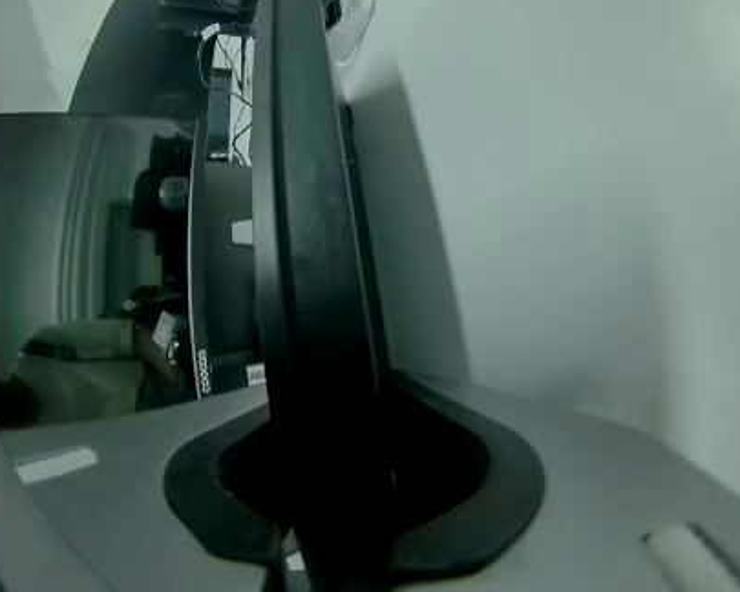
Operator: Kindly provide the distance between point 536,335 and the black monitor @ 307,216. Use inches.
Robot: 3.5 inches or so.
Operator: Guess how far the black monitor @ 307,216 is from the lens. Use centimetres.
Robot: Maybe 8.0 centimetres.
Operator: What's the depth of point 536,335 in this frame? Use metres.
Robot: Approximately 0.095 metres.
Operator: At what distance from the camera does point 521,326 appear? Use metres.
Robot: 0.100 metres, roughly.
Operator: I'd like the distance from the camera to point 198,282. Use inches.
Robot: 10.7 inches, roughly.
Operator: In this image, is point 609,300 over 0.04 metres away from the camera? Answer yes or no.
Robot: Yes
